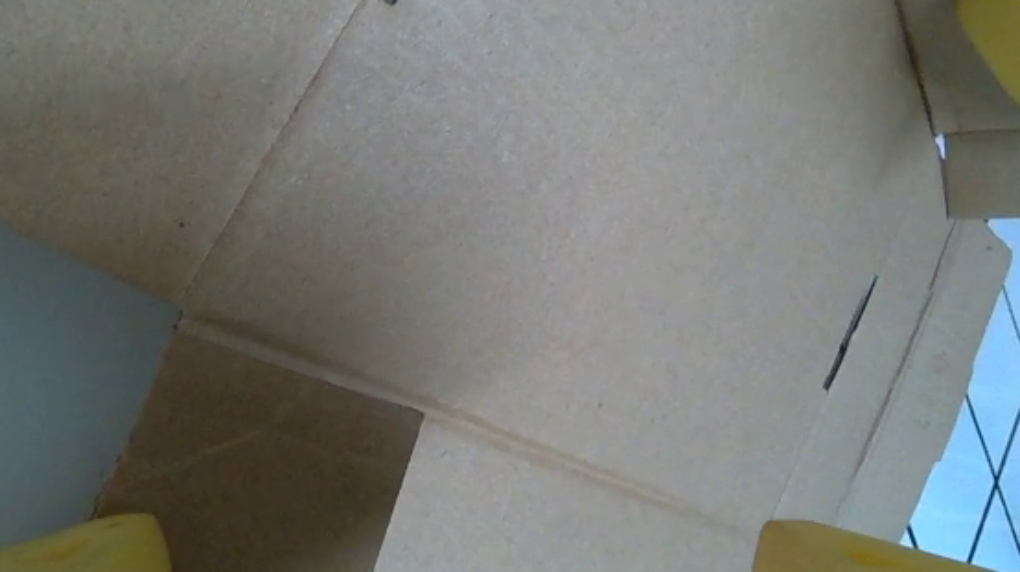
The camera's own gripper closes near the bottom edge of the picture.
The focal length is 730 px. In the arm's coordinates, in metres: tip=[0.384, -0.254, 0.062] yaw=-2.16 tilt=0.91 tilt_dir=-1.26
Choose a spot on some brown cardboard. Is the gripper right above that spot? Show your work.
Brown cardboard: at (266, 469)
Spot straight below the gripper: (387, 540)
Offset right in the picture ~ -0.019 m
Offset up in the picture ~ 0.010 m
Picture right, in the arm's axes = (cos(yaw), sin(yaw)) = (cos(-2.16), sin(-2.16)) = (-0.556, -0.831)
Picture up, in the arm's axes = (-sin(yaw), cos(yaw)) = (0.831, -0.556)
Move = offset right * picture right + offset up * picture up = -0.019 * (-0.556, -0.831) + 0.010 * (0.831, -0.556) = (0.019, 0.010) m
New position = tip + move = (0.384, -0.254) + (0.019, 0.010) = (0.403, -0.244) m
Distance to move = sqrt(0.019**2 + 0.010**2) = 0.021 m
Lined up (within 0.02 m)? 0.021 >= 0.02, so no
